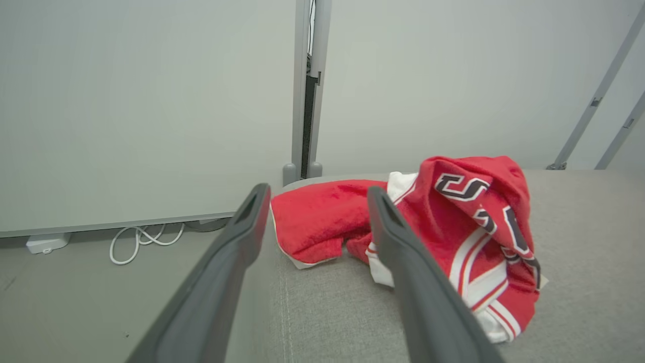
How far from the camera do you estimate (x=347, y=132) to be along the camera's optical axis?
0.706 meters

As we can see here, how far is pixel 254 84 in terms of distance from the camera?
0.581m

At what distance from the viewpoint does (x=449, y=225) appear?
0.217 meters

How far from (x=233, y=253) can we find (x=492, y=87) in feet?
2.955

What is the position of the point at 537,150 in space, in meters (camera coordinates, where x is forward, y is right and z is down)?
(0.925, 0.850, -0.113)

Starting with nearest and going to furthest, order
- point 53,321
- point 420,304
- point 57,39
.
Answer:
point 420,304 < point 57,39 < point 53,321

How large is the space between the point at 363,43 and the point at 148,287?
2.645ft

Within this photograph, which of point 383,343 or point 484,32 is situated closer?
point 383,343

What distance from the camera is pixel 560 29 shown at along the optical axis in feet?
2.170

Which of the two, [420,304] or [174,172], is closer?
[420,304]

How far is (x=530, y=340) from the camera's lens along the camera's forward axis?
208 millimetres

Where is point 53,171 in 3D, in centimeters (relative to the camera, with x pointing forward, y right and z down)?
(56.7, -64.8, -2.0)

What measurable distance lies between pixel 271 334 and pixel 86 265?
0.709 meters

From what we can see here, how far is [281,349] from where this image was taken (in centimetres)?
22.6

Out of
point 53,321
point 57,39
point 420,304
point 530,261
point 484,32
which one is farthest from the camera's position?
point 484,32

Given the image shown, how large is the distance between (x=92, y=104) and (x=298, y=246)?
586 mm

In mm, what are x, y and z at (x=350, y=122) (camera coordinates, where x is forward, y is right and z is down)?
(689, 85, -162)

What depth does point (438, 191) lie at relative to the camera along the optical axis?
8.21 inches

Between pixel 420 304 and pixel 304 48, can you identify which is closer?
pixel 420 304

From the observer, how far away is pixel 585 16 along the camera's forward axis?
0.654 metres

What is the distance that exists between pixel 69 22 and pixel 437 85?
2.775 feet

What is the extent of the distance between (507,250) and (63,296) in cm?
89.2

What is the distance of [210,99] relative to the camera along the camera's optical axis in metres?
0.574
